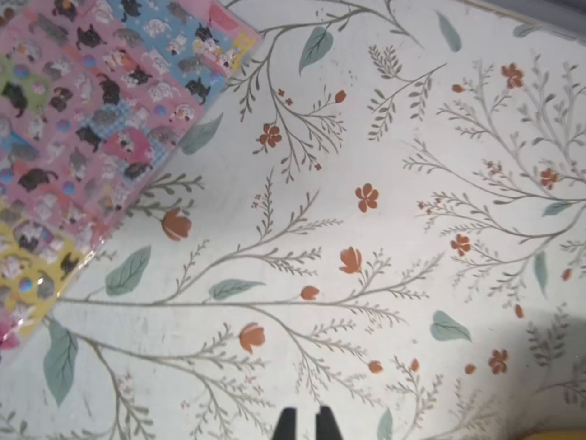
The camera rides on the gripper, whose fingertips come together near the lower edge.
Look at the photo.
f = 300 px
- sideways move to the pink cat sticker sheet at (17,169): Left: 14.7 cm
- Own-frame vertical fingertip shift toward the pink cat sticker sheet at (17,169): Up
